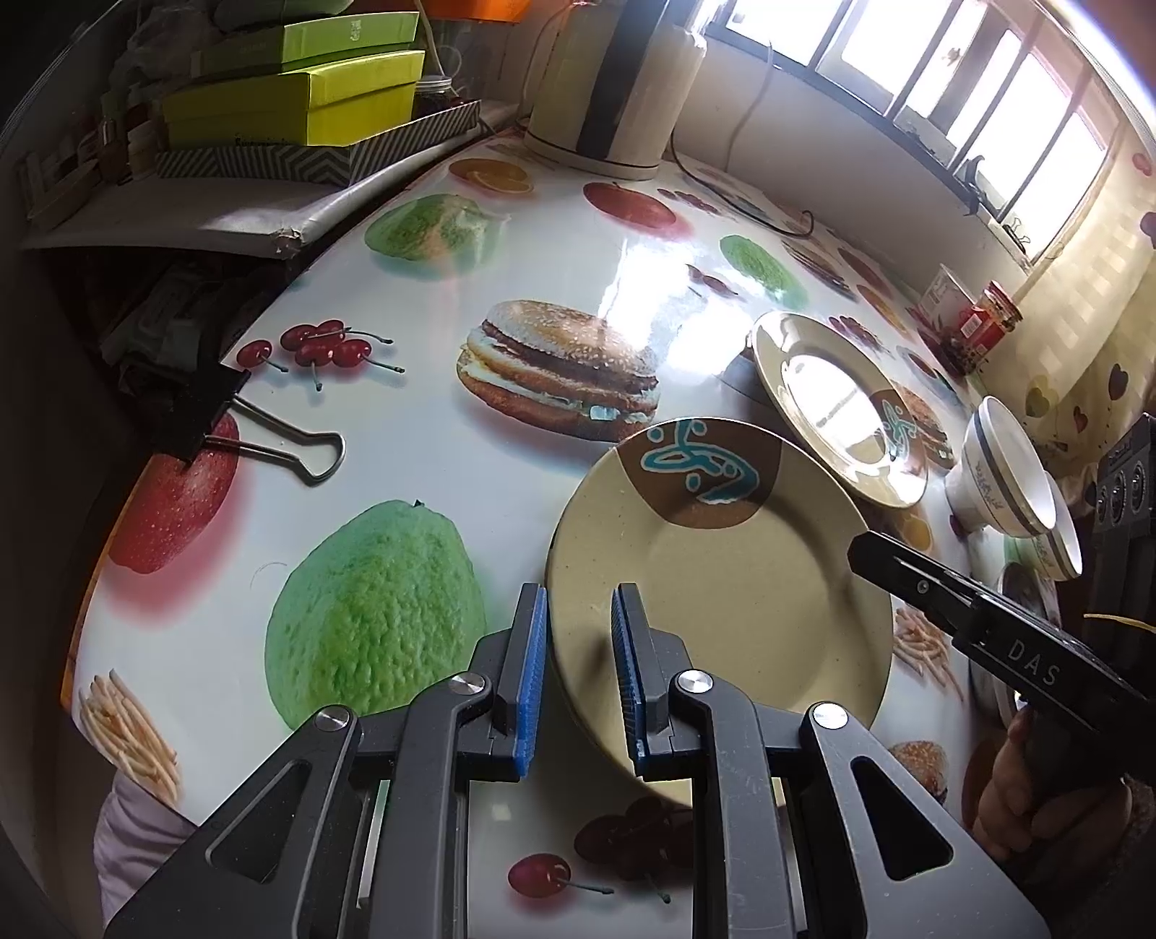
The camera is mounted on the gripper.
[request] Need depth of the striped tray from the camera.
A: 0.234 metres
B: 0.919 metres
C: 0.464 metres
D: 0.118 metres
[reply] A
